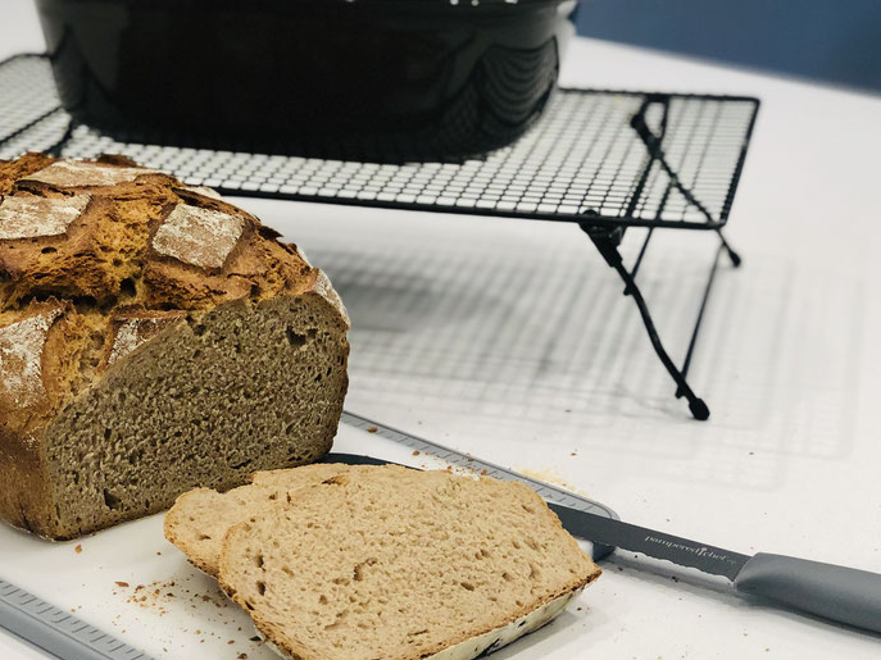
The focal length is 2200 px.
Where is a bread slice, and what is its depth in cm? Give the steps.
Location: (399, 574)
Edges: (223, 587), (589, 559)
Size in pixels = sqrt((589 - 223)^2 + (587 - 559)^2) = 367 px
True size: about 12.4 cm
Distance from the camera = focal length * true size / size in pixels = 2200 * 12.4 / 367 = 74.3 cm
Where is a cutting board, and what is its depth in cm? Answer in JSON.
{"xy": [68, 582], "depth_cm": 76.8}
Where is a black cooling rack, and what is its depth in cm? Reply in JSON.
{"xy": [522, 181], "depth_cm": 98.9}
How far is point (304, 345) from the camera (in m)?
0.836
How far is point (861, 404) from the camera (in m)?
0.943
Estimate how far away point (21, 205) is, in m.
0.852
